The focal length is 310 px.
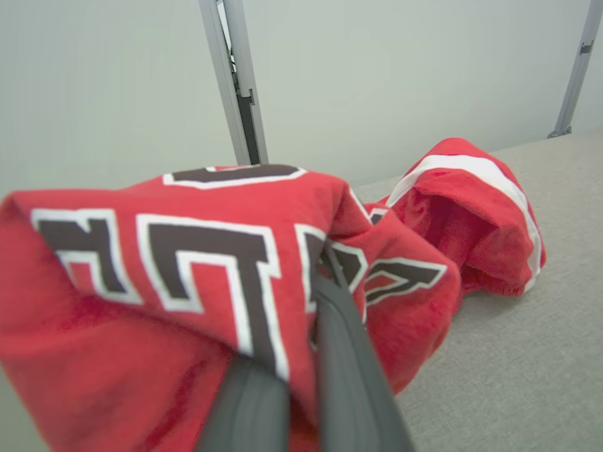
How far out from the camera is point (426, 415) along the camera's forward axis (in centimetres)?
21.7

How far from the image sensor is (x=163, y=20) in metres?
0.53

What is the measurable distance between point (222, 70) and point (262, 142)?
0.559ft

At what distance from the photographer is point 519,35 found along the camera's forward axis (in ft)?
2.66

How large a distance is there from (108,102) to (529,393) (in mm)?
719

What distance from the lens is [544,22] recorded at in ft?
2.69

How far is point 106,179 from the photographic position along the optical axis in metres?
0.62

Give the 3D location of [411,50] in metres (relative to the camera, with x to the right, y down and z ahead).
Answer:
(0.265, -0.426, 0.722)

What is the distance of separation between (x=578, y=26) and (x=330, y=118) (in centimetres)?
87.1

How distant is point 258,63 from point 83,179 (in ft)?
1.38

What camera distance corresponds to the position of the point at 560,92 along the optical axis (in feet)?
3.24

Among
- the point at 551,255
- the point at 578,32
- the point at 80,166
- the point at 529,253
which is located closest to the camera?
the point at 529,253

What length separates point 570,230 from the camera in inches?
13.56

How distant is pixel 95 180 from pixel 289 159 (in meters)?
0.42

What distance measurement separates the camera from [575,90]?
1.00m

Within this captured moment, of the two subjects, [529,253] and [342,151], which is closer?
[529,253]

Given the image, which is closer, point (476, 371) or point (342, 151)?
point (476, 371)

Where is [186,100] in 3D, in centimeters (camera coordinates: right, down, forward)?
(-23.0, -25.0, 60.8)

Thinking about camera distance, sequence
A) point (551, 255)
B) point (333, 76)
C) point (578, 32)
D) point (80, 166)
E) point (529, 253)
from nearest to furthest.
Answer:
point (529, 253) → point (551, 255) → point (80, 166) → point (333, 76) → point (578, 32)

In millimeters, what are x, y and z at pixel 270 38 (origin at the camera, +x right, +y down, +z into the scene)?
(-63, -376, 605)

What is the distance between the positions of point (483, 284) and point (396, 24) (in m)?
0.66

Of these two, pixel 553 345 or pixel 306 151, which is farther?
pixel 306 151

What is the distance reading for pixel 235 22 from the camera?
0.57m
